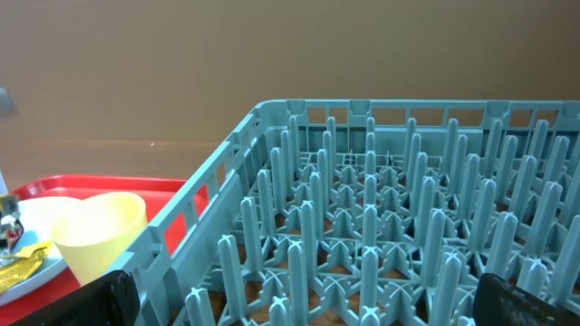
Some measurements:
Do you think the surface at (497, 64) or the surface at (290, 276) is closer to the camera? The surface at (290, 276)
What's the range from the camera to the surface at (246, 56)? 602mm
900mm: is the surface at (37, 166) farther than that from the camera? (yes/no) No
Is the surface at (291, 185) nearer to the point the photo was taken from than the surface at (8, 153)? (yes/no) Yes
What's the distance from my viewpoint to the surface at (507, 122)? 479mm
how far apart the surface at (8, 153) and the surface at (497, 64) 876mm
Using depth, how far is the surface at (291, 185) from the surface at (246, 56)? 256mm
